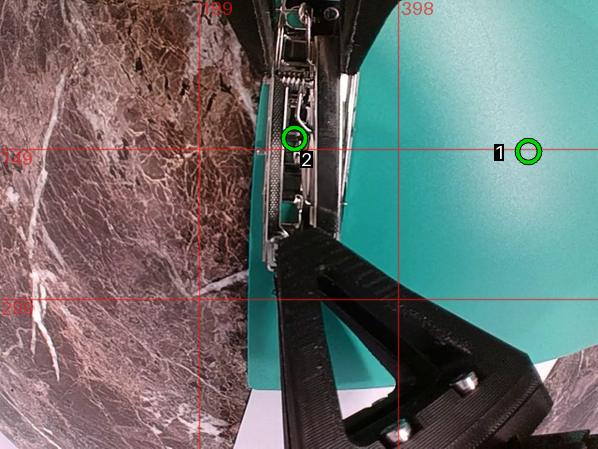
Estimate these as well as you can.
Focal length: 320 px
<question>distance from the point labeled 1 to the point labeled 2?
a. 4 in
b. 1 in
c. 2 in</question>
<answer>a.</answer>
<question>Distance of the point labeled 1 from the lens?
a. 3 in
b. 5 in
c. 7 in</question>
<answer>b.</answer>
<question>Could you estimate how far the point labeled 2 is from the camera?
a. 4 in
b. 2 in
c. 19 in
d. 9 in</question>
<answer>a.</answer>
